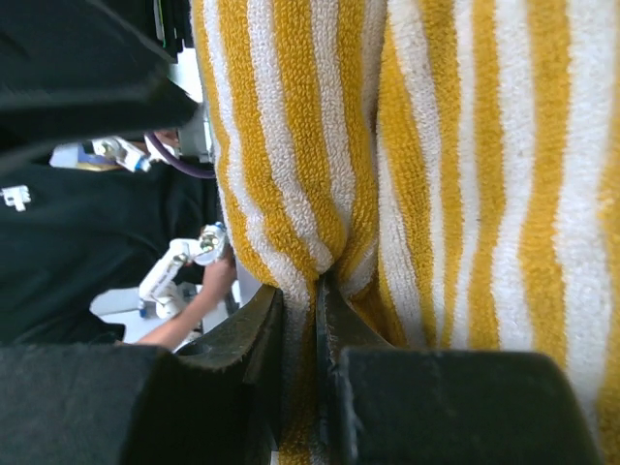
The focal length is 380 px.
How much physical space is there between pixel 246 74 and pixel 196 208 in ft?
3.74

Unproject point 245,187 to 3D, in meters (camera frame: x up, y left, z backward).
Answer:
(0.013, 0.021, -0.112)

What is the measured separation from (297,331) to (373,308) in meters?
0.03

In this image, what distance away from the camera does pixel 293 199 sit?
0.11 meters

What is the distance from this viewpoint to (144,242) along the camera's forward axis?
44.45 inches

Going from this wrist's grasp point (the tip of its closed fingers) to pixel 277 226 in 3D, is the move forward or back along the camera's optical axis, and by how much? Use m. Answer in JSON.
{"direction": "back", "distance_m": 0.037}

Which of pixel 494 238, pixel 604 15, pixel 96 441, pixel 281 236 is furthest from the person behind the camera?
pixel 281 236

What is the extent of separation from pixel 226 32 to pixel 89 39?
0.04 m

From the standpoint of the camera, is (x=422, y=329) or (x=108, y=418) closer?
(x=108, y=418)

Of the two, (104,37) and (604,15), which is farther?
(104,37)

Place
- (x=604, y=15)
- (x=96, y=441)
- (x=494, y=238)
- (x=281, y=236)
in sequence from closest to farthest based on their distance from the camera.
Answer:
(x=96, y=441)
(x=604, y=15)
(x=494, y=238)
(x=281, y=236)

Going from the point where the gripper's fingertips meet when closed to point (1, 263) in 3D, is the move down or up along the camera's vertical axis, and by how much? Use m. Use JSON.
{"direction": "down", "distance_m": 0.065}

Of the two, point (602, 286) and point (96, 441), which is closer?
point (96, 441)

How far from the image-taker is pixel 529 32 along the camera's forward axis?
0.08 meters

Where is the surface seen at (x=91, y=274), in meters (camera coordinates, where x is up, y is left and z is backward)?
(-0.125, 0.641, -1.069)

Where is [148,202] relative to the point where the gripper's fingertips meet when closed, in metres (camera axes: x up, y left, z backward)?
(0.101, 0.501, -0.986)

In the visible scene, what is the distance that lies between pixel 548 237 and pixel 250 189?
7.7 cm

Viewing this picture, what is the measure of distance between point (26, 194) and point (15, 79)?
3.754 feet

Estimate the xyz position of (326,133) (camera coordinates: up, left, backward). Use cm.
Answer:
(2.7, -0.3, -10.6)

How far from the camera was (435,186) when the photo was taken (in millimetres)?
105

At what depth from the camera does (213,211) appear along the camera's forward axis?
3.817ft

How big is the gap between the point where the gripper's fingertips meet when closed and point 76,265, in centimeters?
113.0

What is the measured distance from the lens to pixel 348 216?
0.384 feet

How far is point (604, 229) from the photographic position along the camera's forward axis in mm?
71

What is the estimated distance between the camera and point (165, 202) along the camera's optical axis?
116.9 centimetres

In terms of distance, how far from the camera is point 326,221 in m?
0.11

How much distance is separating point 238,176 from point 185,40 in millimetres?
229
